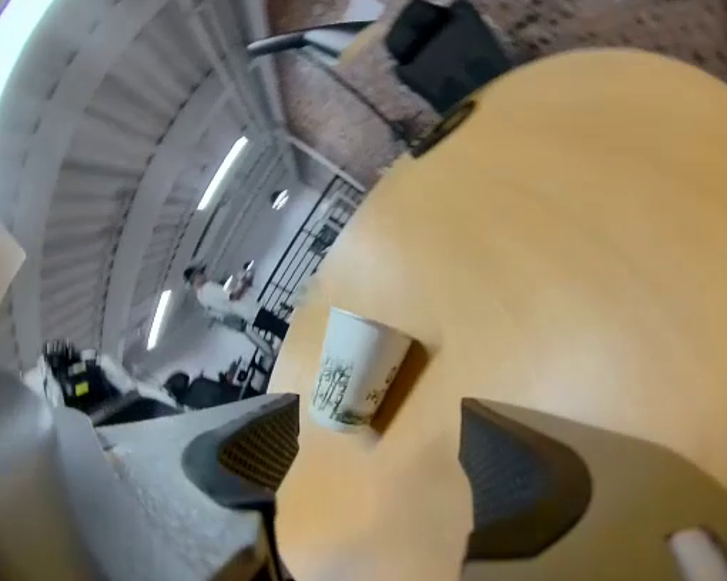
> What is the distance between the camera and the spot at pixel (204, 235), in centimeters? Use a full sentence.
The camera sees the spot at pixel (204, 235) at a depth of 415.7 centimeters.
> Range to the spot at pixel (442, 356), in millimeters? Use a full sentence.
Measured from the camera, the spot at pixel (442, 356) is 153 millimeters away.
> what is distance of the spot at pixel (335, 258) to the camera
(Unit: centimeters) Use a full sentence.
The z-distance from the camera to the spot at pixel (335, 258) is 67.7 centimeters.
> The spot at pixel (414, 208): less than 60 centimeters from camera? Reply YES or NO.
YES
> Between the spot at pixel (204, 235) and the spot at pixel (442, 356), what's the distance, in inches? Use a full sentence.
The 3D distance between the spot at pixel (204, 235) and the spot at pixel (442, 356) comes to 218.3 inches.
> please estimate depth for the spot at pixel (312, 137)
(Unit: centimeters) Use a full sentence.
The z-distance from the camera to the spot at pixel (312, 137) is 352.3 centimeters.
